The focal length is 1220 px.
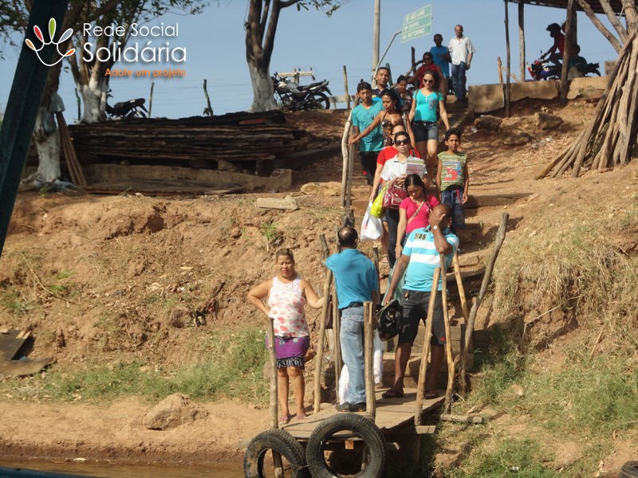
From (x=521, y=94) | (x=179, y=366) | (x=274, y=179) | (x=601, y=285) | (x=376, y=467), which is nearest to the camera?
(x=376, y=467)

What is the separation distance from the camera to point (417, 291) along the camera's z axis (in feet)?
36.7

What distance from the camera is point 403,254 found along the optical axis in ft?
37.8

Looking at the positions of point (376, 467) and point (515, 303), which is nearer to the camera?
point (376, 467)

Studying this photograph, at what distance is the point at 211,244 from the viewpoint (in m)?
18.9

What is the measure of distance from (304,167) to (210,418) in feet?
50.0

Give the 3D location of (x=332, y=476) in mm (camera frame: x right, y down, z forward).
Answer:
(105, 1791, 9180)

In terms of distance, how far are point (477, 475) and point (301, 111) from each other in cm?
2851

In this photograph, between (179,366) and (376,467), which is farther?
(179,366)

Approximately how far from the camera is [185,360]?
16078mm

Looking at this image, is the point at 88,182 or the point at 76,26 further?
the point at 88,182

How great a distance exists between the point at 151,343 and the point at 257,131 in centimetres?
983

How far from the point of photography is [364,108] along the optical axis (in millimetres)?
16328

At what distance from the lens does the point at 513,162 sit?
24.8m

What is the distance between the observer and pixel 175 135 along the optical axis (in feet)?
84.1

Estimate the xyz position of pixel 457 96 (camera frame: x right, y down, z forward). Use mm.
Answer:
(3440, -3539, 30234)

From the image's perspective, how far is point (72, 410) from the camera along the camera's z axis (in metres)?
13.9

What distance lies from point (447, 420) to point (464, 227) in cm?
443

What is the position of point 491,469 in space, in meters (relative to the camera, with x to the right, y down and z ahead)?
(1.43, 1.91, 10.05)

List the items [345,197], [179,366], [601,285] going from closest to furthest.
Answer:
[601,285] → [179,366] → [345,197]

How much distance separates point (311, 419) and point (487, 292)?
387 cm

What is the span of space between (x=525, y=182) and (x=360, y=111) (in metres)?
4.86

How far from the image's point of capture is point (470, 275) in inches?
537
